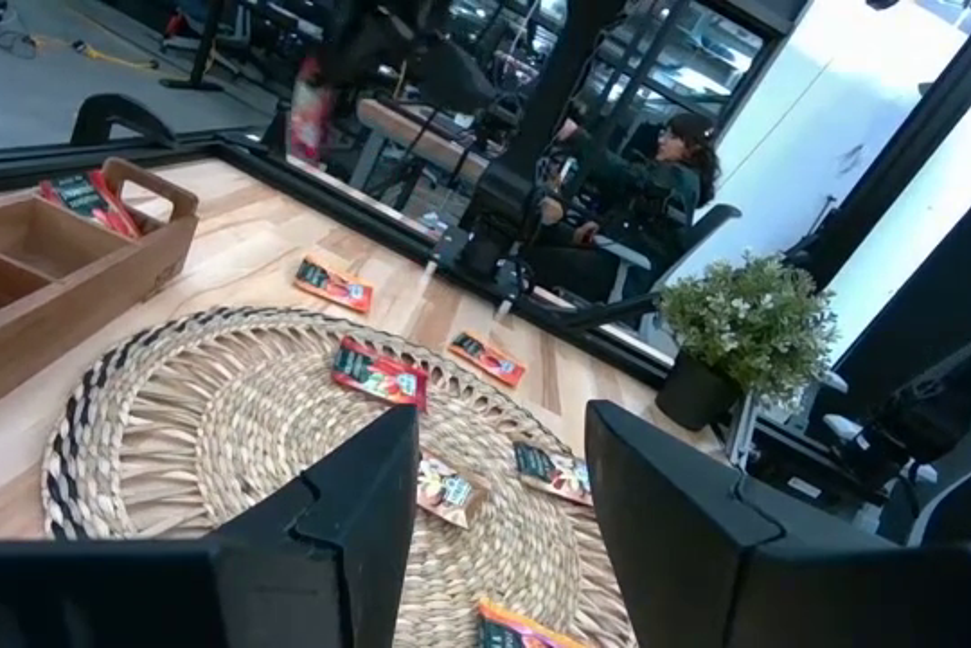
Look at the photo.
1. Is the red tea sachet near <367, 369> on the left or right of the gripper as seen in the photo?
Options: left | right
left
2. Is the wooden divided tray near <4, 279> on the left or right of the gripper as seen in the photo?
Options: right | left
left
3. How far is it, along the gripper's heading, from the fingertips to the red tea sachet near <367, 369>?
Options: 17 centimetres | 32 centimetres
32 centimetres
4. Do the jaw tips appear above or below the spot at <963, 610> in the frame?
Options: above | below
above
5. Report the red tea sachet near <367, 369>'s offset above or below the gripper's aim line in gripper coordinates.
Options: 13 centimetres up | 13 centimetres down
13 centimetres down
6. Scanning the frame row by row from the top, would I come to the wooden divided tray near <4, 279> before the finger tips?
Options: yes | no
yes
